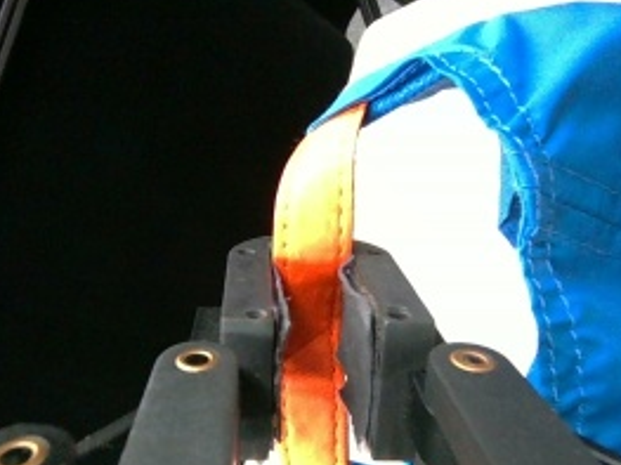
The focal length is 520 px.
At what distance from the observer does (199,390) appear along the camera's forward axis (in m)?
0.065

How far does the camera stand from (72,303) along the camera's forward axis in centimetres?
104.4

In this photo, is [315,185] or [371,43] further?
[371,43]

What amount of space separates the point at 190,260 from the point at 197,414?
3.865 ft

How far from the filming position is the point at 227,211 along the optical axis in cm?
126.0

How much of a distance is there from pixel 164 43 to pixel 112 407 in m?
0.834

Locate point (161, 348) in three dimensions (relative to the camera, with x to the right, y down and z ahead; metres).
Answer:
(-0.351, 0.272, 1.173)

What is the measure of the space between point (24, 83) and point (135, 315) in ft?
1.761

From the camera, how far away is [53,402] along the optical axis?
3.382 feet

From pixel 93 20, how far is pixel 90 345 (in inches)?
27.50

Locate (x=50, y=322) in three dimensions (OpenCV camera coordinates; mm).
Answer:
(-543, 188, 1019)

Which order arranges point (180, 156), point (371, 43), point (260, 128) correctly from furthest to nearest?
point (260, 128) > point (180, 156) > point (371, 43)

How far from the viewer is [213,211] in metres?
1.236

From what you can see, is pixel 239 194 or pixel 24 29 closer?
pixel 24 29

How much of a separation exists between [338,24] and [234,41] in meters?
0.484

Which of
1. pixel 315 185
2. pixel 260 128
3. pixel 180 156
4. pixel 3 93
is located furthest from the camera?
pixel 260 128

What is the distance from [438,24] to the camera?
547mm

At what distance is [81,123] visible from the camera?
1.043 metres

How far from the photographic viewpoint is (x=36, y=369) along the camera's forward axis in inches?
39.63

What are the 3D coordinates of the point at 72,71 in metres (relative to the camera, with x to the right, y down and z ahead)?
(-0.496, -0.334, 1.030)

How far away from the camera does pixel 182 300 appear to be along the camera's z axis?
1.198 meters

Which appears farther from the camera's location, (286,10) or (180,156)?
(286,10)

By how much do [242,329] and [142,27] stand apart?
1.200 m
